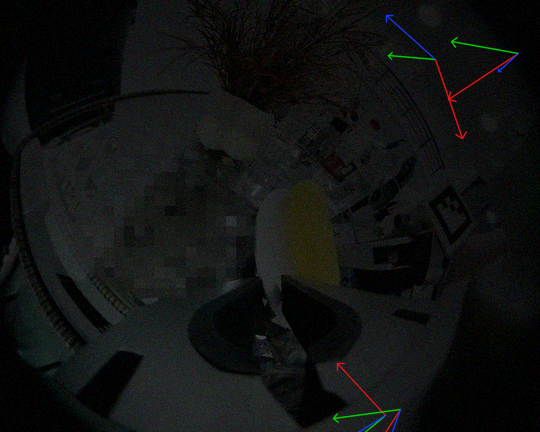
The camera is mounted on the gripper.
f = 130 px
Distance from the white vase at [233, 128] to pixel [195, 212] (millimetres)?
110
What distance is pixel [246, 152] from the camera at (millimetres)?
174
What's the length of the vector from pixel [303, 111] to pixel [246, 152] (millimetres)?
214
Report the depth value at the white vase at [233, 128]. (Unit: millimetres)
135
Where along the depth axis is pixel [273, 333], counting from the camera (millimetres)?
111
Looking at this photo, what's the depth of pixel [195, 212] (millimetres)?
120
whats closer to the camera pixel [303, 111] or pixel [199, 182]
pixel [199, 182]
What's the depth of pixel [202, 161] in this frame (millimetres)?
157
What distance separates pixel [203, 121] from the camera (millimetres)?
132
